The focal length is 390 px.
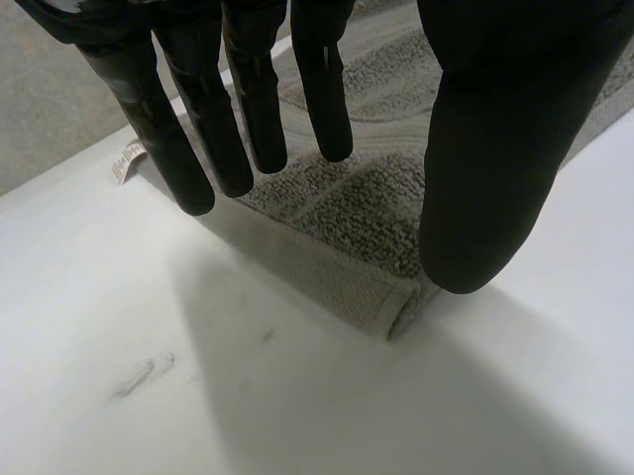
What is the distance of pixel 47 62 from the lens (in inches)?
21.18

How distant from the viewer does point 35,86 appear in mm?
542

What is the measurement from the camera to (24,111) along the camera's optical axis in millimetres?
548

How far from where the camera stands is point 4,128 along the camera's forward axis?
54.5 cm

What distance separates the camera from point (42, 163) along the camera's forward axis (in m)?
0.580

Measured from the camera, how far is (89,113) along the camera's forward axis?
583 mm

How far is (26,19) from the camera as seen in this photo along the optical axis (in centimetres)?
51.2

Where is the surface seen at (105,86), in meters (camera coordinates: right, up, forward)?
(-0.318, 0.232, 0.578)

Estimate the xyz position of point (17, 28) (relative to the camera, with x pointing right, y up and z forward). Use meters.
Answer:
(-0.397, 0.282, 0.511)

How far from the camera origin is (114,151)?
1.795ft

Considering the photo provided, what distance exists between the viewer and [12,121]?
1.793ft
